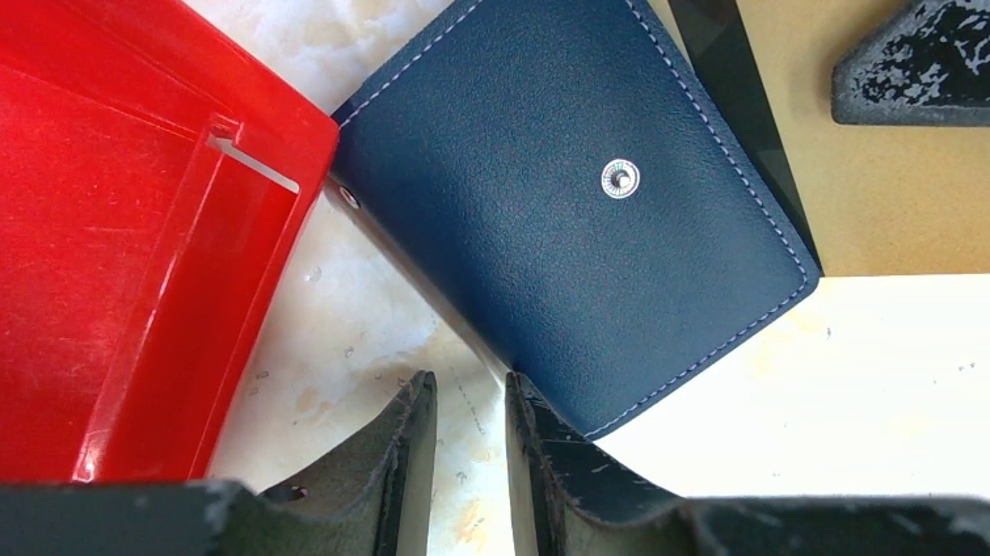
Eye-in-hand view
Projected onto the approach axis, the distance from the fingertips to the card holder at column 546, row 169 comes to 2.8 cm.
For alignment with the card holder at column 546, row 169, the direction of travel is right.
